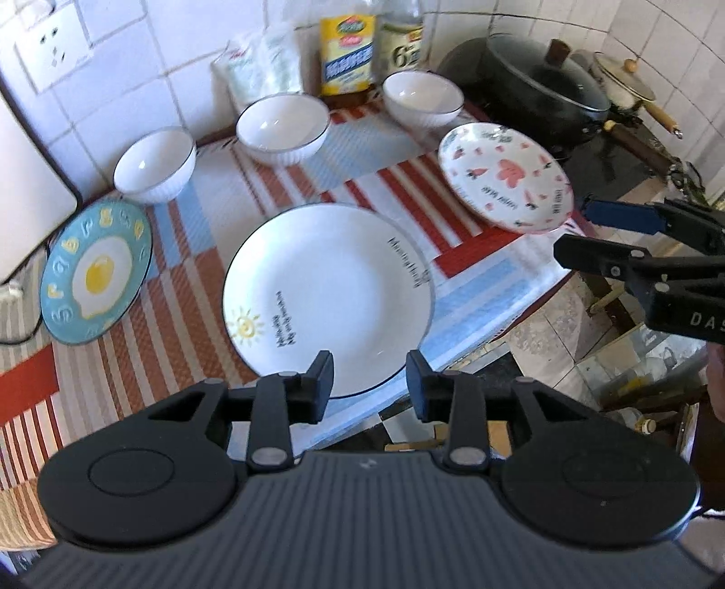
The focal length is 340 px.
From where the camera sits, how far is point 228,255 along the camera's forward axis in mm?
362

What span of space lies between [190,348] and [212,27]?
1.306ft

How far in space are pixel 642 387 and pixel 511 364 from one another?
22.21 inches

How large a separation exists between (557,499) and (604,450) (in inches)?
0.79

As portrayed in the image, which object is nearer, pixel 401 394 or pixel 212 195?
pixel 401 394

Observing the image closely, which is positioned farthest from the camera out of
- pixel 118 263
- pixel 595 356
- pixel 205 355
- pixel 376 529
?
pixel 595 356

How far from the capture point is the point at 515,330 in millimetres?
1162

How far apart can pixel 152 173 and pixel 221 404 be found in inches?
16.93

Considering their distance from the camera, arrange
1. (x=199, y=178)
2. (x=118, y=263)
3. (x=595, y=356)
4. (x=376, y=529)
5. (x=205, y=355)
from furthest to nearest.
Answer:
(x=595, y=356), (x=199, y=178), (x=118, y=263), (x=205, y=355), (x=376, y=529)

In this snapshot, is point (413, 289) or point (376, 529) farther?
point (413, 289)

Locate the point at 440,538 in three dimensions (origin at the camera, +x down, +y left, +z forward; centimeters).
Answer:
(3.9, -1.2, 4.0)

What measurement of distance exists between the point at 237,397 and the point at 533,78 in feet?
1.839

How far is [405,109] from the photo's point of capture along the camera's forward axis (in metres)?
0.413

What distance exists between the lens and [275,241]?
0.350 metres

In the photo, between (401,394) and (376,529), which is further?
(401,394)

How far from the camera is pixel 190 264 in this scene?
0.353 m

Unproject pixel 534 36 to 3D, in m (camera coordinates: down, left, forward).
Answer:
(-0.599, -0.412, 0.579)

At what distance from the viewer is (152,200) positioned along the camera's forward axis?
1.136 ft

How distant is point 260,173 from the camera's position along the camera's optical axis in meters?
0.417

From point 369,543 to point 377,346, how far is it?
28.6 cm

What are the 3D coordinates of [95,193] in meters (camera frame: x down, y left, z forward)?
(-0.140, 0.427, 0.392)

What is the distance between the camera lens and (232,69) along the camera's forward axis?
0.364 m

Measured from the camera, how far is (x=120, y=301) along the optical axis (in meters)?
0.318
